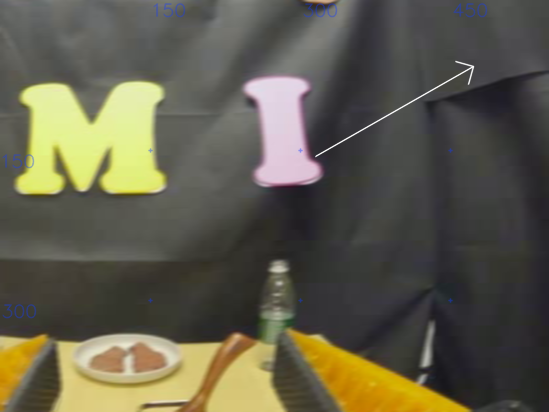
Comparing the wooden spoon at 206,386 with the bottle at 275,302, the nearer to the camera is the wooden spoon.
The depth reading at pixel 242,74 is 39.5 inches.
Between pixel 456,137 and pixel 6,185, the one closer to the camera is pixel 6,185.
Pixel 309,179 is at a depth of 40.1 inches.
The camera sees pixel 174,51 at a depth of 38.0 inches.
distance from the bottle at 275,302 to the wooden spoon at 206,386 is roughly 12.5 inches
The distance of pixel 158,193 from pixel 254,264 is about 11.6 inches.
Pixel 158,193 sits 37.2 inches from the camera.
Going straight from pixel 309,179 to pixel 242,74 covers 13.2 inches.
